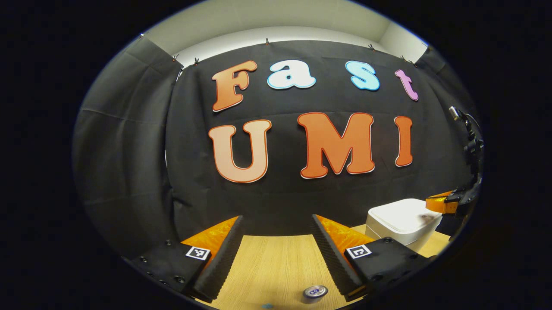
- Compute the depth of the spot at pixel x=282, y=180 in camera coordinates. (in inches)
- It's roughly 23.7 inches from the lens.
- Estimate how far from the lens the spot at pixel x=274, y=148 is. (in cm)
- I'd say 59.3 centimetres.
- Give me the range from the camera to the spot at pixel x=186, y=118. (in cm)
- It's roughly 61.7 centimetres from the lens.
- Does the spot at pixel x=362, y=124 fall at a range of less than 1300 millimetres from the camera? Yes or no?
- Yes
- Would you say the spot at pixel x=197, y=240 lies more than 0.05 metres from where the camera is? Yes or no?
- Yes
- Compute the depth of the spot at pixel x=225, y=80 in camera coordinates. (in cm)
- 60.6 centimetres or so.
